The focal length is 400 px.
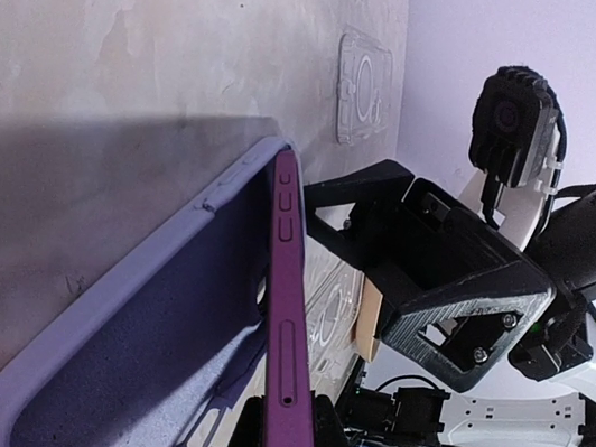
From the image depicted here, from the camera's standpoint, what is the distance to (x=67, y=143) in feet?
0.233

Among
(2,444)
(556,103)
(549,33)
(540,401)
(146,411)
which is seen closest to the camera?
(2,444)

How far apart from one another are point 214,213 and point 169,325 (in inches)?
1.44

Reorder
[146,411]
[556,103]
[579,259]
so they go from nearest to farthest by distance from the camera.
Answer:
1. [146,411]
2. [556,103]
3. [579,259]

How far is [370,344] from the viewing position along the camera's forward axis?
0.463 meters

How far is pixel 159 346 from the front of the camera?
0.108m

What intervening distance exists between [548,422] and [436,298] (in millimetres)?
442

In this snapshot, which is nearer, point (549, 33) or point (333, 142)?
point (333, 142)

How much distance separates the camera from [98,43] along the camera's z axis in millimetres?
72

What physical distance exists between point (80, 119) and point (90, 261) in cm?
3.3

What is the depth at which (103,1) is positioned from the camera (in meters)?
0.069

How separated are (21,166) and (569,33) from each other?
2.411ft

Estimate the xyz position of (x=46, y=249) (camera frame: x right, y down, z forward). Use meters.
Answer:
(-0.052, 0.006, 0.070)

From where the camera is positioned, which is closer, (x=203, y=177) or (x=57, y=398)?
(x=57, y=398)

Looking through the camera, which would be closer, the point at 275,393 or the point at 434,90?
the point at 275,393

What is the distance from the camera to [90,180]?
0.259ft

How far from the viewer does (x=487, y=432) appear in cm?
44.4

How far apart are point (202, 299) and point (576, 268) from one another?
231 millimetres

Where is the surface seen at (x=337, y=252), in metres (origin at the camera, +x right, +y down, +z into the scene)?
(0.022, 0.016, 0.219)

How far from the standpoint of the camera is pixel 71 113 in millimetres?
70

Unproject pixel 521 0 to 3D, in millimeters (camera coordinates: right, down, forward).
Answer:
(379, -369, 517)

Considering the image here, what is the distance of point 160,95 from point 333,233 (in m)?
0.133

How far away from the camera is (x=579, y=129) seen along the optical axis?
1.725 ft
